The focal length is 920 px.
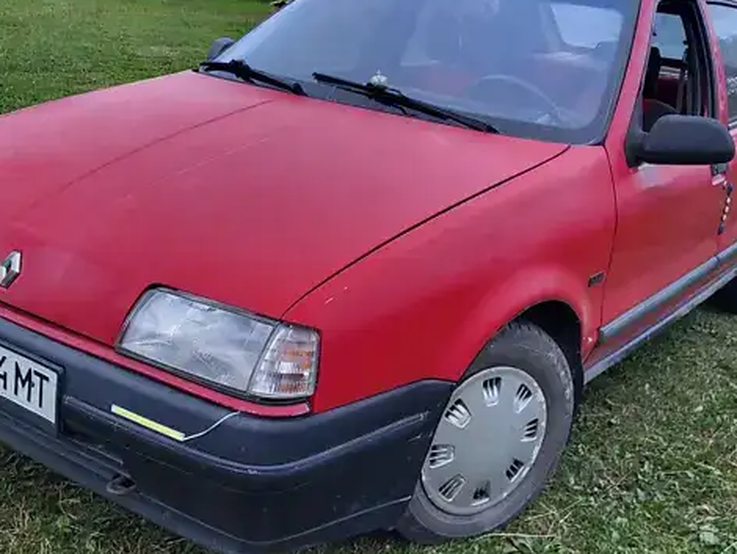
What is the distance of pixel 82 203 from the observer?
2286mm

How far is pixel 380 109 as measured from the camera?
9.50 ft

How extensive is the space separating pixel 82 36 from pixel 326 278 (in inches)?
471

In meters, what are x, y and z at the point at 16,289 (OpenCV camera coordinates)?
(-0.84, 0.03, 2.19)

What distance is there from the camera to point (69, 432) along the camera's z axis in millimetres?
2106

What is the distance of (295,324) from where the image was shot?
75.4 inches

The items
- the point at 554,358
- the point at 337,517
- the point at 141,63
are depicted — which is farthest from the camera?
the point at 141,63

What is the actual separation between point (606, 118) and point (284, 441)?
155 cm

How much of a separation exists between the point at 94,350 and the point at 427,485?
0.94m

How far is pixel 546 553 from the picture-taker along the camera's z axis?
261 centimetres

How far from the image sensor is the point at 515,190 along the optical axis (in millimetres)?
2441

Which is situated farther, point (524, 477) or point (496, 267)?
point (524, 477)

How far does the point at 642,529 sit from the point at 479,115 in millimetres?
1352

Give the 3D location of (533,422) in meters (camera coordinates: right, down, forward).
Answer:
(0.48, 0.42, 2.68)

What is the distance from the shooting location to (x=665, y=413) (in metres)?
3.54

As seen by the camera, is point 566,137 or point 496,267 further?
point 566,137

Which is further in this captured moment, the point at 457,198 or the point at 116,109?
the point at 116,109

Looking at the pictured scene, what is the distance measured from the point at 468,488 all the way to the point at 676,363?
1.82 meters

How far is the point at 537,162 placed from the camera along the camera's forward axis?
2.59m

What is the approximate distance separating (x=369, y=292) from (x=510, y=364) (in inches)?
25.4

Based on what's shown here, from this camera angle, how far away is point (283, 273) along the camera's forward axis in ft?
6.56

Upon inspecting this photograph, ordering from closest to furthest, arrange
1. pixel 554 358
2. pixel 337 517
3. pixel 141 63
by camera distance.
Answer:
pixel 337 517, pixel 554 358, pixel 141 63

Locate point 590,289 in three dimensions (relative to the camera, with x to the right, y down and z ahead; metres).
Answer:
(0.67, 0.04, 2.76)
